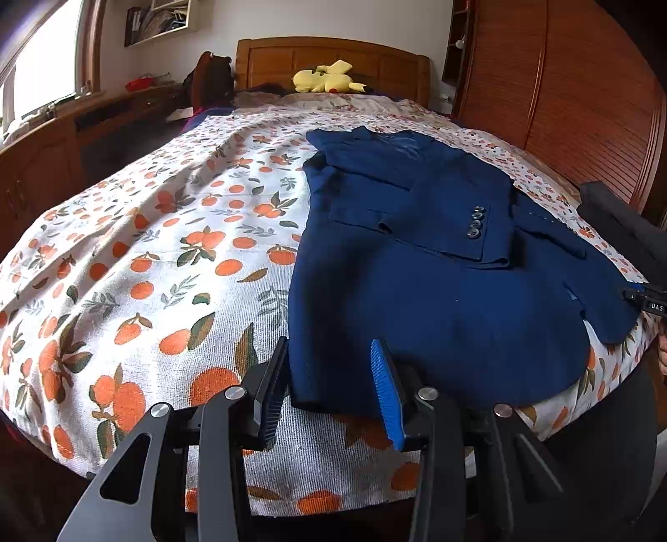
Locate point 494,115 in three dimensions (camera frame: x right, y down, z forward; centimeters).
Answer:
(97.4, -98.9, 106.0)

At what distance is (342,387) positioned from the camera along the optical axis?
10.4 centimetres

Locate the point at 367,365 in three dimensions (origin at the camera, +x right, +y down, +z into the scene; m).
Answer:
(0.017, 0.040, 0.117)

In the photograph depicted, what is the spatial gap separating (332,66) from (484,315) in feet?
6.220

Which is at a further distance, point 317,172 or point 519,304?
point 317,172

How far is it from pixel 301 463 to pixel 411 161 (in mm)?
527

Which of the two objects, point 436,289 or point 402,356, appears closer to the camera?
point 402,356

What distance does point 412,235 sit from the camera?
242mm

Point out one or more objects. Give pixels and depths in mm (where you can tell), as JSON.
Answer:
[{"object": "navy blue jacket", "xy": [438, 284], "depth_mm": 182}, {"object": "wooden desk", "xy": [50, 159]}, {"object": "yellow plush toy", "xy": [325, 77], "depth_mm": 1317}, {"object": "orange-print cover", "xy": [159, 250], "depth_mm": 200}, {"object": "wooden headboard", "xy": [334, 58]}]

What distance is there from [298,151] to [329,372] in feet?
1.546

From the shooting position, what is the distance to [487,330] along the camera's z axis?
143 mm

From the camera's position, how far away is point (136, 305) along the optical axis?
0.147 meters

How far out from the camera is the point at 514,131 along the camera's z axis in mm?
942

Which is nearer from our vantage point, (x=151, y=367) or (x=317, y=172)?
(x=151, y=367)

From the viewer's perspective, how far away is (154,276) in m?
0.172

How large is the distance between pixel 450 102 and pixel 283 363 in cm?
246.9

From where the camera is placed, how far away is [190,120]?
855 mm

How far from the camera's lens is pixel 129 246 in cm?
20.0
